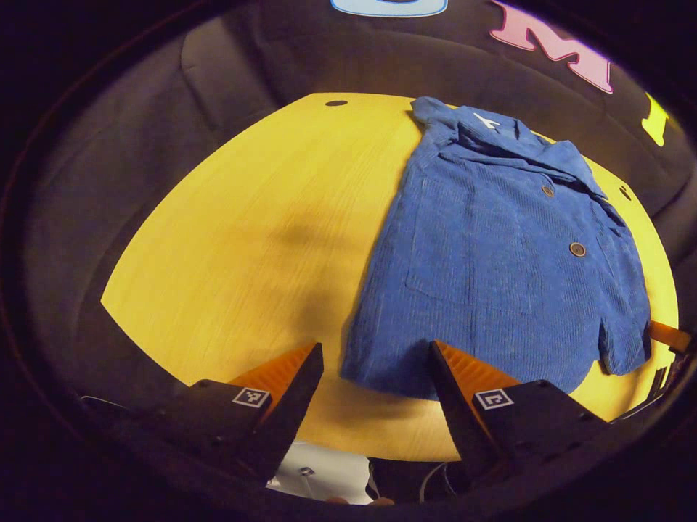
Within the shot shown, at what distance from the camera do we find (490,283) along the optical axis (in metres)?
0.160

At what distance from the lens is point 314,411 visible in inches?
4.96

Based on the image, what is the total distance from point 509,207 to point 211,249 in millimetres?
324

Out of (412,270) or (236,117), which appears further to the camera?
(236,117)

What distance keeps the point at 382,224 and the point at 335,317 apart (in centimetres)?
10.4

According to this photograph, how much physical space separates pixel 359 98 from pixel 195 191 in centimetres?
47.8

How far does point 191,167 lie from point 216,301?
69.9cm

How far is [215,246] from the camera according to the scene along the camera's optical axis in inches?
8.63

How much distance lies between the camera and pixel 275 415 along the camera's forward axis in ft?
0.218

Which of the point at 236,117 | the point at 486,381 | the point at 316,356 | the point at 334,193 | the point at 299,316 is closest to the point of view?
the point at 486,381

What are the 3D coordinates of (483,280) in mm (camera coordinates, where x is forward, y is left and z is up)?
(162, -107, -18)

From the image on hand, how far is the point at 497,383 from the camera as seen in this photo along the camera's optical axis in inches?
2.94

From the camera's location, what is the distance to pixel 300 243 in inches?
8.12

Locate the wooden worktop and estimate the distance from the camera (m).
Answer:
(260, 246), 0.210 m

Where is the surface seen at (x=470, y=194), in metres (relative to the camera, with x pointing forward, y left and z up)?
(0.217, -0.130, 0.084)

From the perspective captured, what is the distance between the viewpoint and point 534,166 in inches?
9.21

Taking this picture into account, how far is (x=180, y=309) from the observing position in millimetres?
181

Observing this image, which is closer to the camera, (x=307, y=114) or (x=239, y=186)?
(x=239, y=186)
